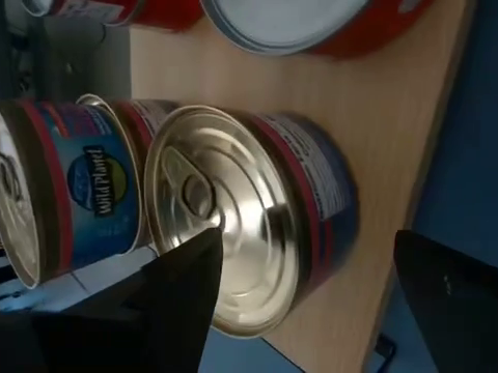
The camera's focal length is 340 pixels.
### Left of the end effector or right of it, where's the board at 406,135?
Should be right.

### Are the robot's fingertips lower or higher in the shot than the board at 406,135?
In the shot, the robot's fingertips appear lower than the board at 406,135.

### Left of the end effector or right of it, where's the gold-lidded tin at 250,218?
Should be left.

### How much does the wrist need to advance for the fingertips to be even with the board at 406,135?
17 mm in the pointing direction.

